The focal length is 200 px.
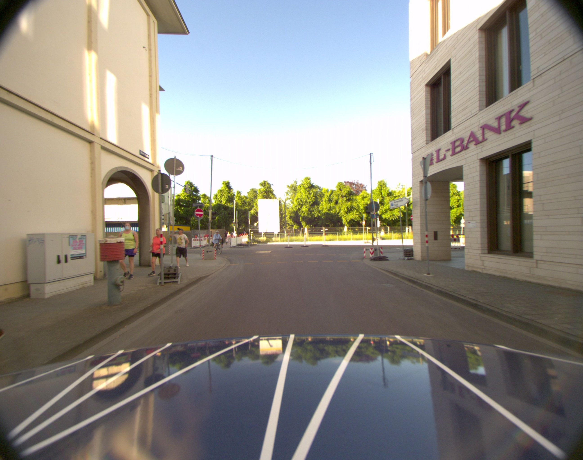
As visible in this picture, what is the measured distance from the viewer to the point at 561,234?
4.57 meters

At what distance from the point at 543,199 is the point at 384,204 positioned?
107ft

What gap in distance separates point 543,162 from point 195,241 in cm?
2357

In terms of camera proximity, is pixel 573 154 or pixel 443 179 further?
pixel 443 179

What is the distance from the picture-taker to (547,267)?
4845 mm

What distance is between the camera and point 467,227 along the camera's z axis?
6916 millimetres

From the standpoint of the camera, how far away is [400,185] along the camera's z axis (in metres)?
61.1

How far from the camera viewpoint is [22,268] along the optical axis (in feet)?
14.2

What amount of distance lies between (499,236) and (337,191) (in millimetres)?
30329

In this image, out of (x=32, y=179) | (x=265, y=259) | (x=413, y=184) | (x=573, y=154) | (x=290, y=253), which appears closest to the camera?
(x=573, y=154)

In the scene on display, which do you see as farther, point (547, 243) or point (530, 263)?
point (530, 263)

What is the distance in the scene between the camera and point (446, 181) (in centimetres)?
912

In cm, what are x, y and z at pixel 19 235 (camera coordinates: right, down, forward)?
(-590, 8, 442)

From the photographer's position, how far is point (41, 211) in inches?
190

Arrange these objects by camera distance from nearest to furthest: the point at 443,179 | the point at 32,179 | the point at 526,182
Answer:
the point at 32,179, the point at 526,182, the point at 443,179

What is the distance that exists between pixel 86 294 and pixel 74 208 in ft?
7.79

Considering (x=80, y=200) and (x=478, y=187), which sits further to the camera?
(x=478, y=187)

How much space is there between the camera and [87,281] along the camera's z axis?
539 centimetres

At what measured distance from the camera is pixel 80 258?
521 cm

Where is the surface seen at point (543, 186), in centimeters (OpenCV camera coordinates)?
(596, -109, 486)

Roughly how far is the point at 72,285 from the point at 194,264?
5385 millimetres

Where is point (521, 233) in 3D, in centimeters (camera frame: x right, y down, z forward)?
(634, 3, 567)

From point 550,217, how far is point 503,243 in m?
1.80
